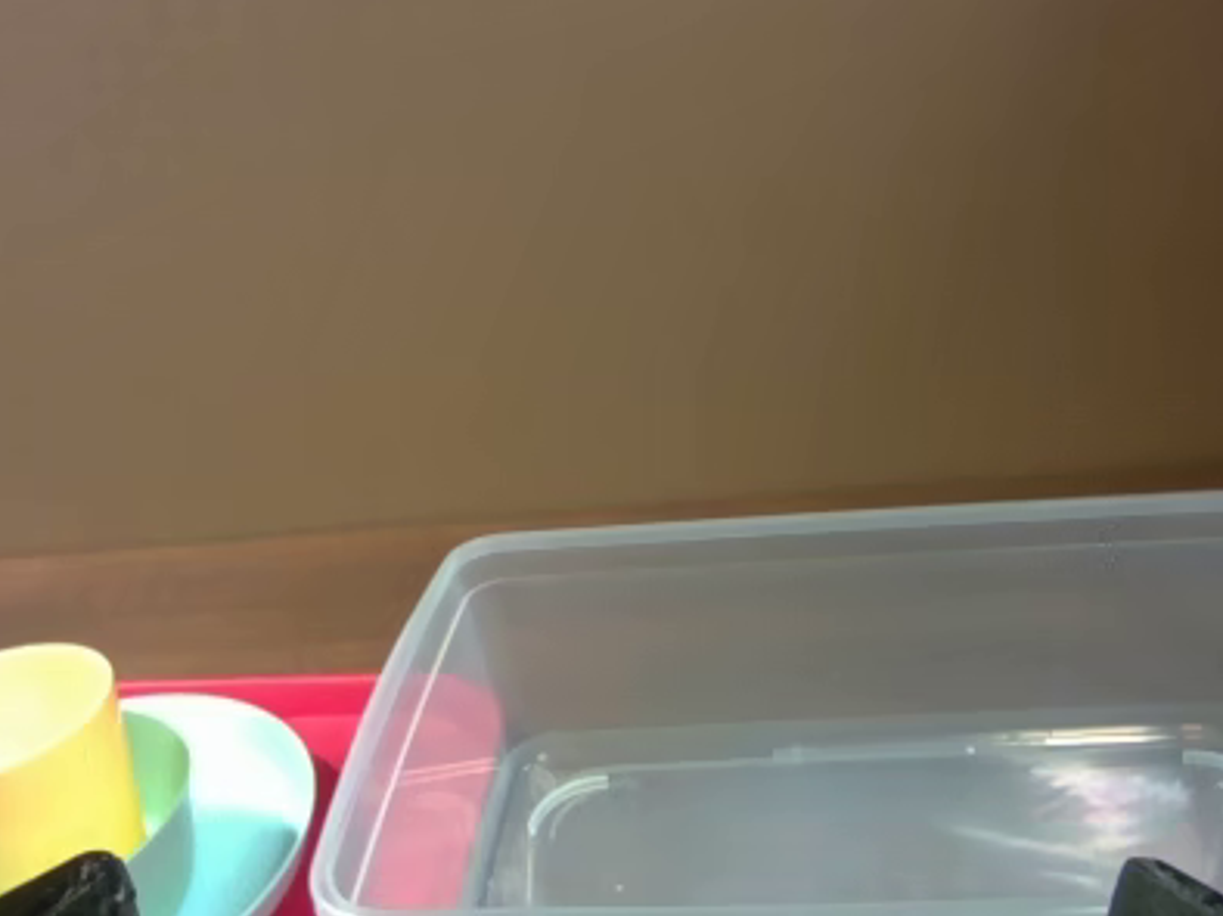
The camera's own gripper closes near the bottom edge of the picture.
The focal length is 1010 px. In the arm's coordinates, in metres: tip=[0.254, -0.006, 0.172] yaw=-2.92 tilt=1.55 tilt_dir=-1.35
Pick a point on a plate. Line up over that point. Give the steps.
Plate: at (246, 752)
Where the gripper would land: below the picture
Offset right in the picture: about -0.163 m
Offset up in the picture: about 0.251 m
Picture right, in the arm's axes = (cos(yaw), sin(yaw)) = (cos(-2.92), sin(-2.92)) = (-0.976, -0.220)
Picture up, in the arm's axes = (-sin(yaw), cos(yaw)) = (0.220, -0.976)
Move = offset right * picture right + offset up * picture up = -0.163 * (-0.976, -0.220) + 0.251 * (0.220, -0.976) = (0.214, -0.209) m
New position = tip + move = (0.254, -0.006) + (0.214, -0.209) = (0.468, -0.215) m
Length of the move = sqrt(0.214^2 + (-0.209)^2) = 0.299 m
Lined up before the move (within 0.02 m)? 0.299 >= 0.02, so no
